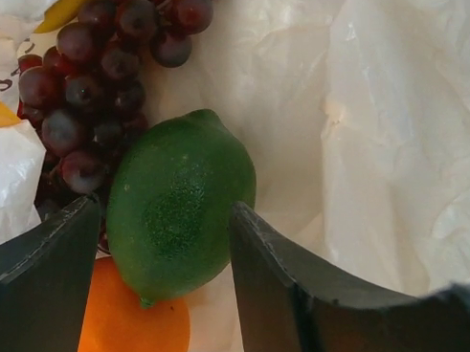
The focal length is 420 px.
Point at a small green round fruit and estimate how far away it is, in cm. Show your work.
Position in the image: (179, 199)
Opposite edges: (148, 130), (212, 279)
Size in the image = √((212 − 148)² + (279 − 130)²) = 162 px
Real size ≈ 7.3 cm
Depth = focal length × real size ÷ size in the image = 420 × 7.3 ÷ 162 = 18.9 cm
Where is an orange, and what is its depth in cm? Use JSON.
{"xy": [131, 338], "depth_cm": 19.1}
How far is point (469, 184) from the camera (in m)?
0.194
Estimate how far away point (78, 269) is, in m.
0.124
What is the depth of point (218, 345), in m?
0.239
